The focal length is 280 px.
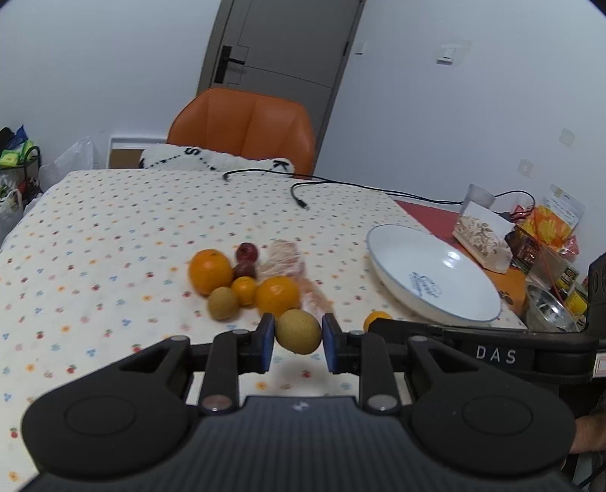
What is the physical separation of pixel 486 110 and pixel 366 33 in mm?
1053

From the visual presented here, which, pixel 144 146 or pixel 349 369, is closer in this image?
pixel 349 369

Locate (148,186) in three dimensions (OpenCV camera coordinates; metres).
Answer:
(-0.250, -0.098, 0.403)

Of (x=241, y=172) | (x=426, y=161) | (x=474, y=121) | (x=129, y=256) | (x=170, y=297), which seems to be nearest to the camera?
(x=170, y=297)

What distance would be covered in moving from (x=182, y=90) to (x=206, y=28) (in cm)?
40.3

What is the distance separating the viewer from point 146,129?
138.3cm

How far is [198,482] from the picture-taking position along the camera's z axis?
0.033 metres

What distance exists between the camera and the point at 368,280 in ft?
1.110

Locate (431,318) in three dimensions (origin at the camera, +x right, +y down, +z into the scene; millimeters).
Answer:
(138, 78, 276)

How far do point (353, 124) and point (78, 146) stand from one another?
61.87 inches

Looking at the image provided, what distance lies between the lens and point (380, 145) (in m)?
1.382

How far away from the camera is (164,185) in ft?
1.374

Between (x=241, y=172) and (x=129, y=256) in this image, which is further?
(x=241, y=172)

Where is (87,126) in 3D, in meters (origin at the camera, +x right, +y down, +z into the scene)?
(-1.261, -0.711, 1.190)

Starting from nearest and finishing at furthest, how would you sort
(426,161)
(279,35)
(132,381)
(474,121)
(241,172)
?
1. (132,381)
2. (241,172)
3. (474,121)
4. (426,161)
5. (279,35)

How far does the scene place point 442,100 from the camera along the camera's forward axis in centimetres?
100.5

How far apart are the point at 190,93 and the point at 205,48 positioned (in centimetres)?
29.0

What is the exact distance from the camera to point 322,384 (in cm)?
19.6

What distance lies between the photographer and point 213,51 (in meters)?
1.278

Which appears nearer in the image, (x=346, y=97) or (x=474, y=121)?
(x=474, y=121)

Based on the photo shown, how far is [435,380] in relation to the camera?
6.4 cm

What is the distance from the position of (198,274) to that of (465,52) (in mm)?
1308

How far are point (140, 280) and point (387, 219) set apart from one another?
455 millimetres
